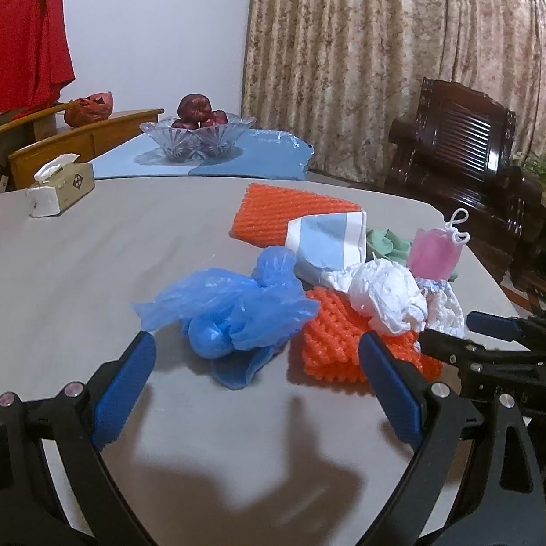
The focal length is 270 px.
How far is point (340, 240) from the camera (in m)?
0.240
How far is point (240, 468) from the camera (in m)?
0.118
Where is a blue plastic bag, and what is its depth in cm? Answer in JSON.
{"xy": [229, 315], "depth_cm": 15.2}
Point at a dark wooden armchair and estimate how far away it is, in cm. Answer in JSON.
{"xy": [452, 162], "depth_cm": 129.1}
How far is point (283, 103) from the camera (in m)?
2.024
